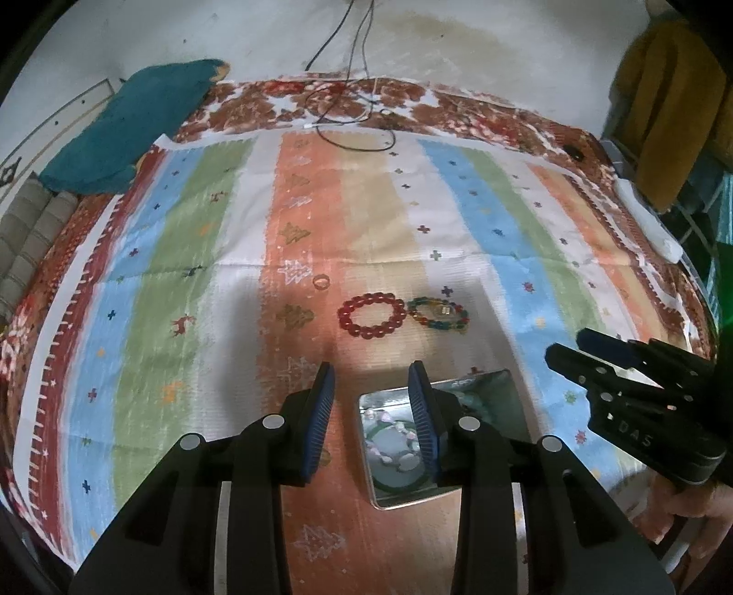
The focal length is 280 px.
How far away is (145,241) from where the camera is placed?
0.330 meters

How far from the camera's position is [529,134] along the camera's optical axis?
74.6cm

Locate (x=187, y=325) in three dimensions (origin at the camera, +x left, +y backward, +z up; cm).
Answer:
(20.9, -27.1, -2.7)

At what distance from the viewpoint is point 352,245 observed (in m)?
0.375

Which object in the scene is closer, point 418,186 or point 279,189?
point 279,189

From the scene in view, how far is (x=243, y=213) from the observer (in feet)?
1.245

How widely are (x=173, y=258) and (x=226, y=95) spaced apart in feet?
2.193

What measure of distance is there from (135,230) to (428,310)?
1.581 ft

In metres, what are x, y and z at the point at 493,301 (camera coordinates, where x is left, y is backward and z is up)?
(-0.162, -0.351, 0.001)

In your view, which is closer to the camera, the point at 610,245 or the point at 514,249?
the point at 514,249

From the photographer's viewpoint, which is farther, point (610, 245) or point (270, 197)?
point (610, 245)

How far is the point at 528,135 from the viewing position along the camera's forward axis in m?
0.744

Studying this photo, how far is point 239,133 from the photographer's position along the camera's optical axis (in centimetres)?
53.3

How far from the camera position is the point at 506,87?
75.1 centimetres

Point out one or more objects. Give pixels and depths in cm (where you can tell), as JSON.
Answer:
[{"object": "metal tin", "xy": [509, 389], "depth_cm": 22.5}, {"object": "striped cloth", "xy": [192, 256], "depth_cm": 32.5}, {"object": "multicolour bead bracelet", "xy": [437, 314]}, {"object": "yellow garment", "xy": [664, 105]}, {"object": "teal cushion", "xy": [137, 123]}, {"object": "small ring", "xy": [321, 282]}]

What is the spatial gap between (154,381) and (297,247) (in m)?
0.244

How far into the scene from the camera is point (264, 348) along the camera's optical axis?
27.1cm

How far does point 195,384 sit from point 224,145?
1.733 feet
